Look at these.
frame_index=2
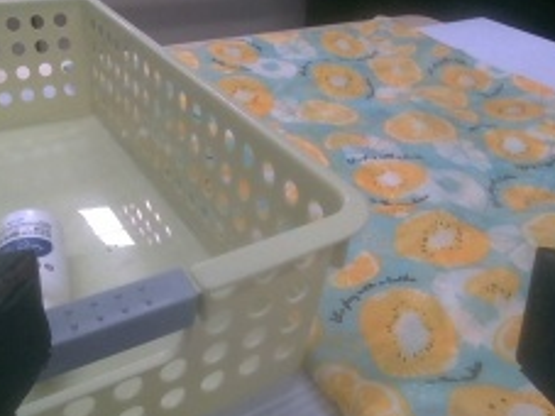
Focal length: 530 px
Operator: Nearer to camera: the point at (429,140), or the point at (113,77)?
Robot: The nearer one is the point at (113,77).
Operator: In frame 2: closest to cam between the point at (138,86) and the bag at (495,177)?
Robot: The point at (138,86).
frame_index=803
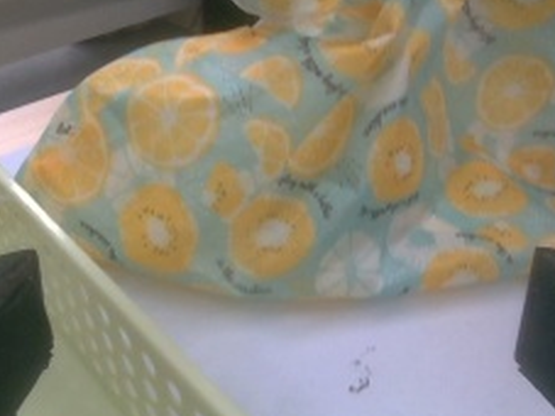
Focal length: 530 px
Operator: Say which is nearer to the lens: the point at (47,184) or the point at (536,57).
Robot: The closer one is the point at (47,184).
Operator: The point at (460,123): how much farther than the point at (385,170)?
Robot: Around 6.2 cm deeper.
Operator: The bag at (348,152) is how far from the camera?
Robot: I'd say 27.6 cm.
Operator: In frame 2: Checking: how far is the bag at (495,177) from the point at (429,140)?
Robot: Estimated: 5.6 cm.
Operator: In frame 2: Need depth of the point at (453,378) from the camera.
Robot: Its depth is about 21.1 cm.
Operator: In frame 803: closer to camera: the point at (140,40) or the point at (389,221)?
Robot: The point at (389,221) is closer to the camera.
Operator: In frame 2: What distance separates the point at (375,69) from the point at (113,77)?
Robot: ~25.4 cm
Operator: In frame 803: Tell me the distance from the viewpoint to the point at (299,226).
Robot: Roughly 27.2 cm from the viewpoint.
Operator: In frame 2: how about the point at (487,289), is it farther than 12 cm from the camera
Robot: yes
